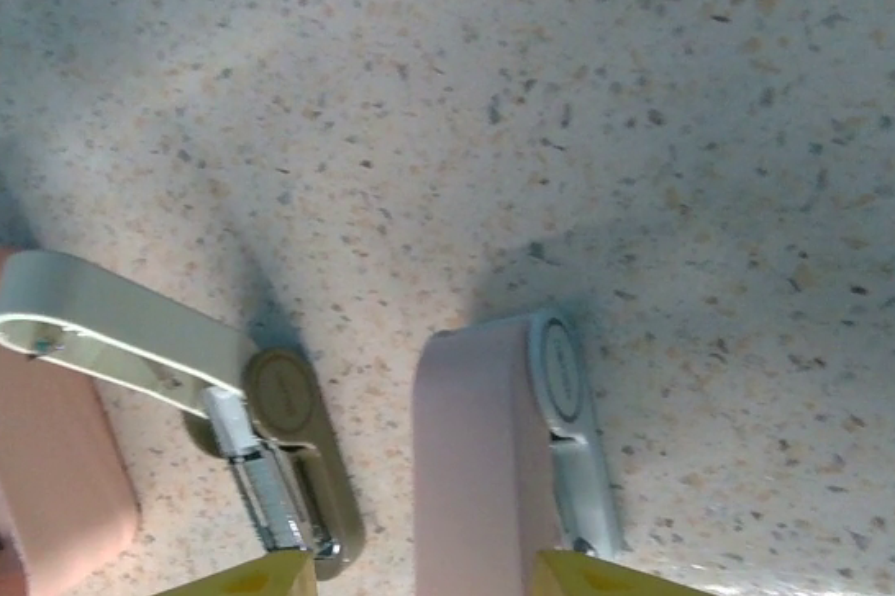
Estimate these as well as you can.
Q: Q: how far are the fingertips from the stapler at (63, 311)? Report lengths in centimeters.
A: About 8.6 cm
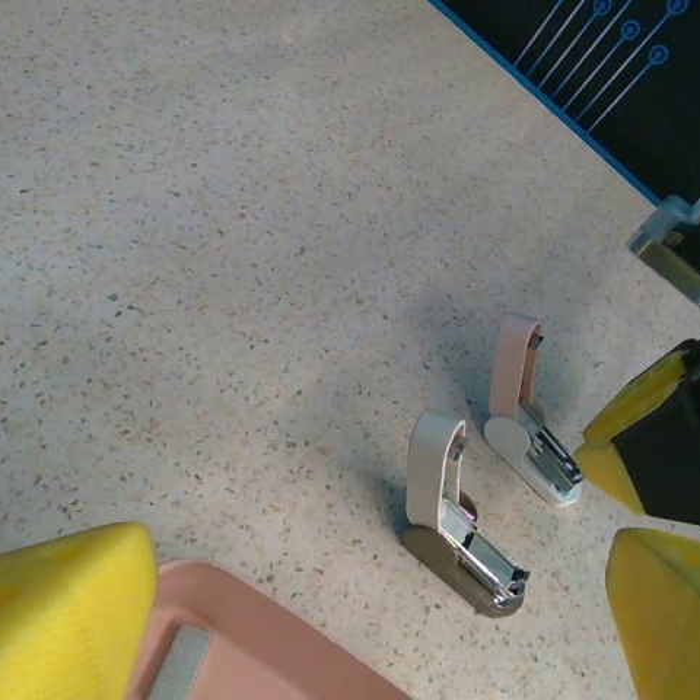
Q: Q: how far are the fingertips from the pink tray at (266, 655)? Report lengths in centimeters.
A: About 14.0 cm
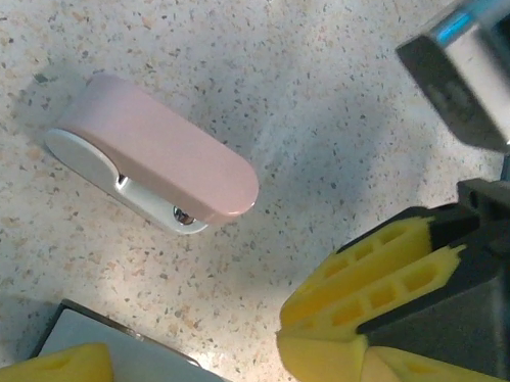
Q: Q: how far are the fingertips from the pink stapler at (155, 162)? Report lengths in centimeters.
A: About 6.4 cm
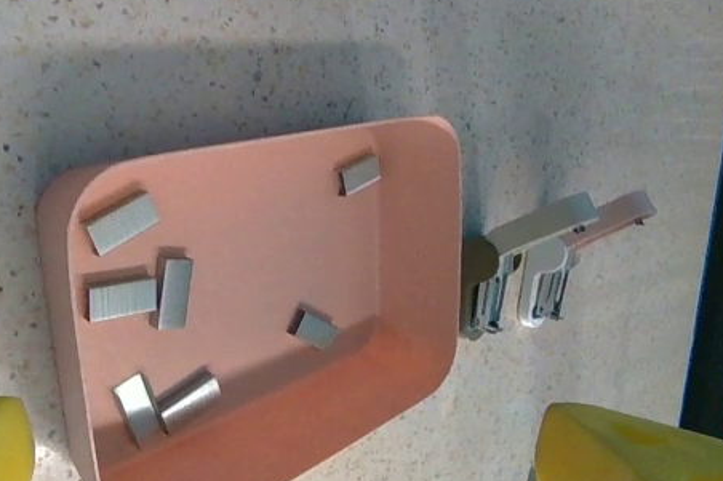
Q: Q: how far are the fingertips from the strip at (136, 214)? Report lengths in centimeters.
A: About 14.1 cm
